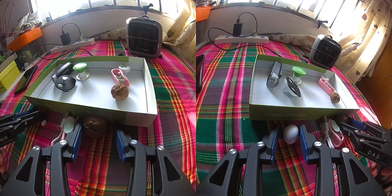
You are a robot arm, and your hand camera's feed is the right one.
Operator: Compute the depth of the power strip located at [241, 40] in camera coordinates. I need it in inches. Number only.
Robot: 11.6
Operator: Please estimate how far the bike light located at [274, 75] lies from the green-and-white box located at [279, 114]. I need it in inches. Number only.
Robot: 2.9
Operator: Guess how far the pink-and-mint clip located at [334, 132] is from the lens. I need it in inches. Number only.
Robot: 5.3
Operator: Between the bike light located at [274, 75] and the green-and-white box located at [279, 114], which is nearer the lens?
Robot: green-and-white box
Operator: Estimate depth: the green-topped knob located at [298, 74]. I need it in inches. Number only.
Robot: 7.4
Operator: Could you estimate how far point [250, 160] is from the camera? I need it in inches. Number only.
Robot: 2.0
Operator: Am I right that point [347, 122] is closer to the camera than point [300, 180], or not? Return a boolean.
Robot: False
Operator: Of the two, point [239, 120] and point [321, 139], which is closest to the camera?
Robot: point [239, 120]
